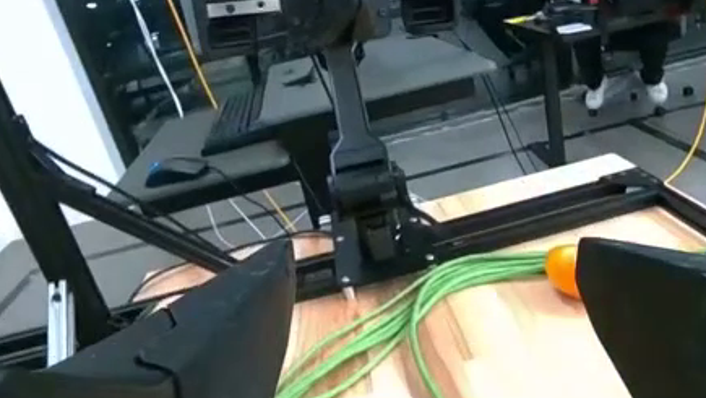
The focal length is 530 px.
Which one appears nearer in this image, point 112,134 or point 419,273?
point 419,273

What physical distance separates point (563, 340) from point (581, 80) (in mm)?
3272

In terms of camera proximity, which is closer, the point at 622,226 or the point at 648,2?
the point at 622,226

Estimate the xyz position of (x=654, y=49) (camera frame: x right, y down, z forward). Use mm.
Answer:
(1799, -887, 2954)

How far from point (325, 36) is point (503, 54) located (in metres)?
3.568

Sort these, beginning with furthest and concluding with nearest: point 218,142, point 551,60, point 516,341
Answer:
point 551,60
point 218,142
point 516,341

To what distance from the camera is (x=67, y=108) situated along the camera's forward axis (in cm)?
313.3

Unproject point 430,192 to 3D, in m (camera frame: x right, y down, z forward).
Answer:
(0.424, -0.036, 2.817)

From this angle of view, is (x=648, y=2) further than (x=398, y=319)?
Yes

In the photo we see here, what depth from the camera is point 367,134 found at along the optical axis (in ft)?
2.059

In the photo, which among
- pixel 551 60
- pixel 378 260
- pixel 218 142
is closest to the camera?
pixel 378 260

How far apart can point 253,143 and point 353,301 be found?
55.8 cm

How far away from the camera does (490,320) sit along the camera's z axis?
0.545 meters

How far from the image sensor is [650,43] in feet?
9.637

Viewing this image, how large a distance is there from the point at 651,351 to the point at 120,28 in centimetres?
369.9

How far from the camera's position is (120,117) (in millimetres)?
3496

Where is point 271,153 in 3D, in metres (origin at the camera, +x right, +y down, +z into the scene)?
(-0.156, -0.089, 1.036)

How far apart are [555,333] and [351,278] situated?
247 mm

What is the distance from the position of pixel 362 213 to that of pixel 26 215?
0.366 metres

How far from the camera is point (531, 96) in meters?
3.748

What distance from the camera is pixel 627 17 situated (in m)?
2.067

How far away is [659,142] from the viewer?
2.735 metres

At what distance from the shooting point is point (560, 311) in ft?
1.740
